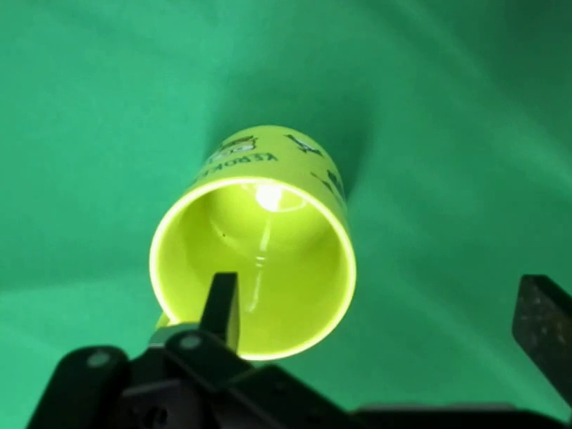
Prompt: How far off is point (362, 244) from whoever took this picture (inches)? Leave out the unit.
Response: 12.1

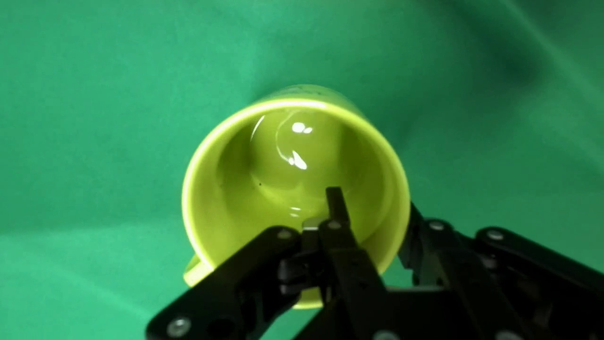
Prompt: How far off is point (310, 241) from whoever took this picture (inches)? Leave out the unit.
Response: 4.9

